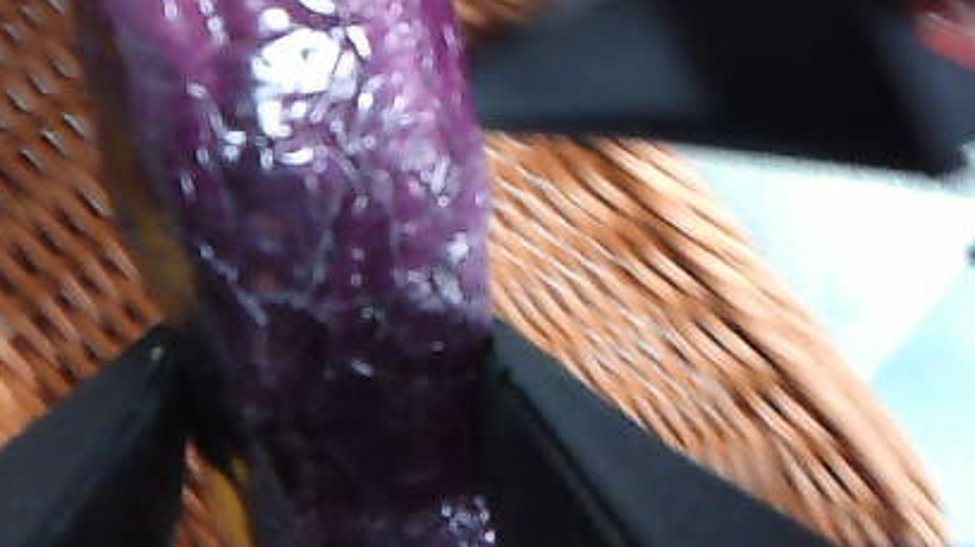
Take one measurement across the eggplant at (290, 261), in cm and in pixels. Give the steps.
Actual size ≈ 3.5 cm
Edge pixels: (152, 289), (485, 223)
Apparent size = √((485 - 152)² + (289 - 223)²) = 339 px
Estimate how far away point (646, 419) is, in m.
0.249
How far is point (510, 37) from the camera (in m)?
0.176
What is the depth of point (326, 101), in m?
0.100
